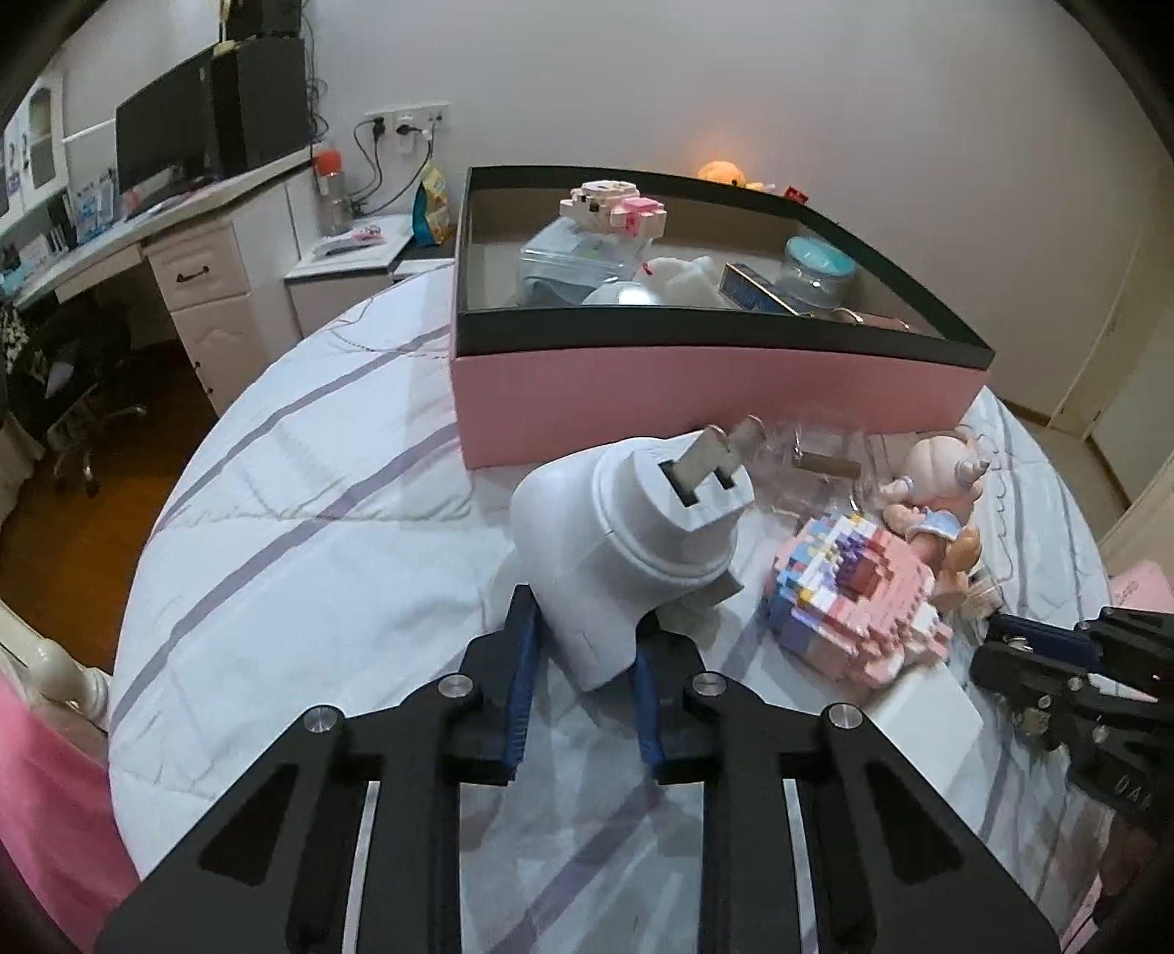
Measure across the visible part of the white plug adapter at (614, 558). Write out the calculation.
True span ≈ 5.0 cm
Edge pixels: (533, 590), (744, 509)
Span in the image = √((744 − 533)² + (590 − 509)²) = 226 px
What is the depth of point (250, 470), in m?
0.141
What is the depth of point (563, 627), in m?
0.099
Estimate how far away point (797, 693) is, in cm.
10.8
